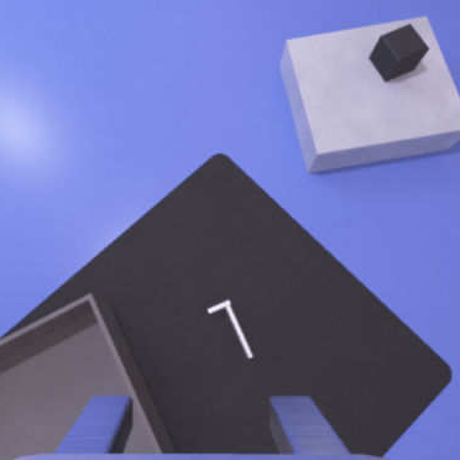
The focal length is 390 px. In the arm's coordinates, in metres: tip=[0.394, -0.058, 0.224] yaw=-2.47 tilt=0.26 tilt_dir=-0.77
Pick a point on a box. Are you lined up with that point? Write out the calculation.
Box: pixel (365, 104)
Where the gripper would land: (208, 372)
Offset right in the image ~ 0.140 m
Offset up in the image ~ 0.222 m
Image right, in the arm's axes = (cos(yaw), sin(yaw)) = (cos(-2.47), sin(-2.47)) = (-0.783, -0.622)
Image up, in the arm's axes = (-sin(yaw), cos(yaw)) = (0.622, -0.783)
Move = offset right * image right + offset up * image up = 0.140 * (-0.783, -0.622) + 0.222 * (0.622, -0.783) = (0.028, -0.261) m
New position = tip + move = (0.394, -0.058) + (0.028, -0.261) = (0.422, -0.319) m
Length of the move = sqrt(0.028**2 + (-0.261)**2) = 0.262 m
Lined up (within 0.02 m)? 0.262 >= 0.02, so no
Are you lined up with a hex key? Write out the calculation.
Hex key: pixel (234, 323)
Where the gripper would land: (208, 372)
Offset right in the image ~ 0.022 m
Offset up in the image ~ 0.039 m
Image right, in the arm's axes = (cos(yaw), sin(yaw)) = (cos(-2.47), sin(-2.47)) = (-0.783, -0.622)
Image up, in the arm's axes = (-sin(yaw), cos(yaw)) = (0.622, -0.783)
Move = offset right * image right + offset up * image up = 0.022 * (-0.783, -0.622) + 0.039 * (0.622, -0.783) = (0.007, -0.044) m
New position = tip + move = (0.394, -0.058) + (0.007, -0.044) = (0.401, -0.102) m
Length of the move = sqrt(0.007**2 + (-0.044)**2) = 0.045 m
Lined up (within 0.02 m)? 0.045 >= 0.02, so no
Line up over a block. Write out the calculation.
Block: pixel (398, 52)
Where the gripper would land: (208, 372)
Offset right in the image ~ 0.159 m
Offset up in the image ~ 0.250 m
Image right, in the arm's axes = (cos(yaw), sin(yaw)) = (cos(-2.47), sin(-2.47)) = (-0.783, -0.622)
Image up, in the arm's axes = (-sin(yaw), cos(yaw)) = (0.622, -0.783)
Move = offset right * image right + offset up * image up = 0.159 * (-0.783, -0.622) + 0.250 * (0.622, -0.783) = (0.031, -0.295) m
New position = tip + move = (0.394, -0.058) + (0.031, -0.295) = (0.425, -0.353) m
Length of the move = sqrt(0.031**2 + (-0.295)**2) = 0.297 m
Lined up to begin with (within 0.02 m)? 0.297 >= 0.02, so no
